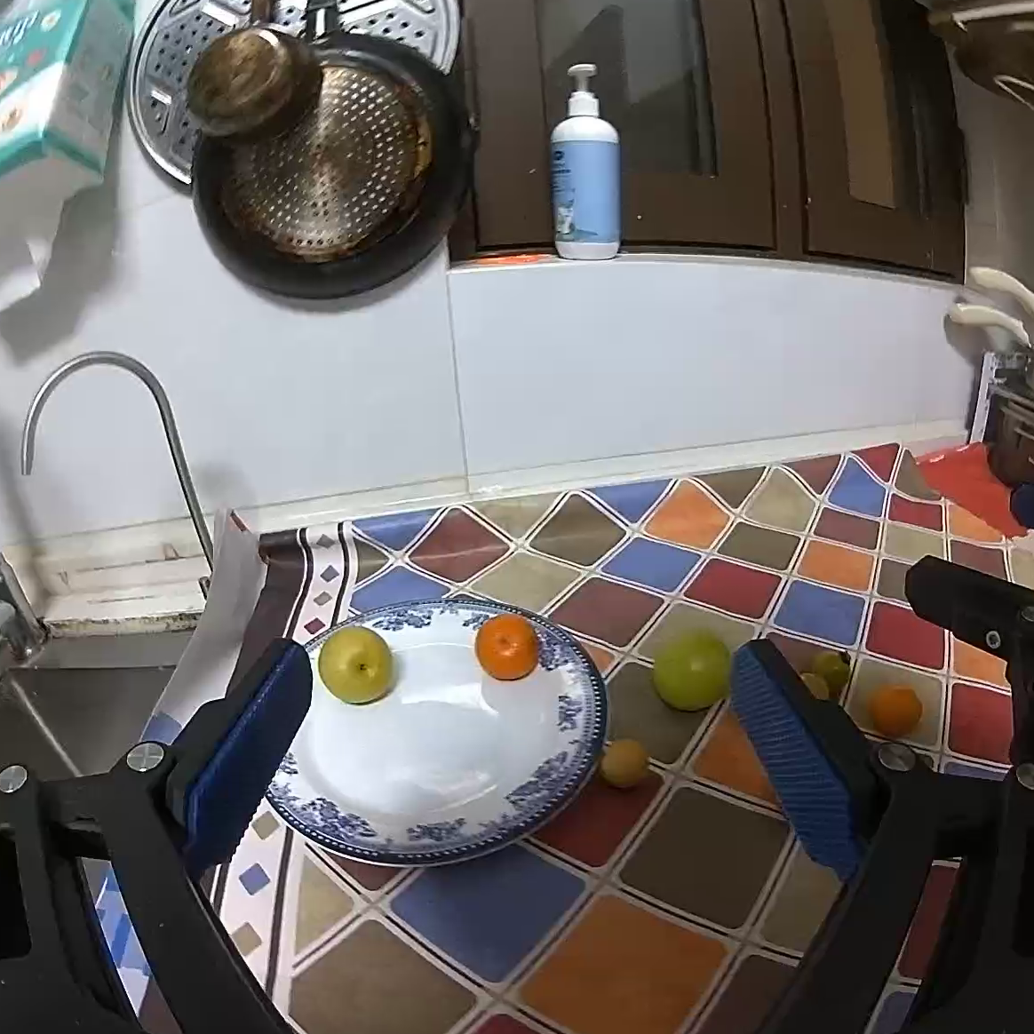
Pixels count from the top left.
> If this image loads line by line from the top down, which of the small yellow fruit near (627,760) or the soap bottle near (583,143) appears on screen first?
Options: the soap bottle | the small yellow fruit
the soap bottle
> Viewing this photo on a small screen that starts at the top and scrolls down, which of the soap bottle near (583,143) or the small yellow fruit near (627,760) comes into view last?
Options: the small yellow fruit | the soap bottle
the small yellow fruit
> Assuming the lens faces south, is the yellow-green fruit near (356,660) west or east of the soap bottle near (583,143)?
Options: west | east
east
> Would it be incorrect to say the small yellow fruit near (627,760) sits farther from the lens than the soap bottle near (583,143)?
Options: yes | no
yes
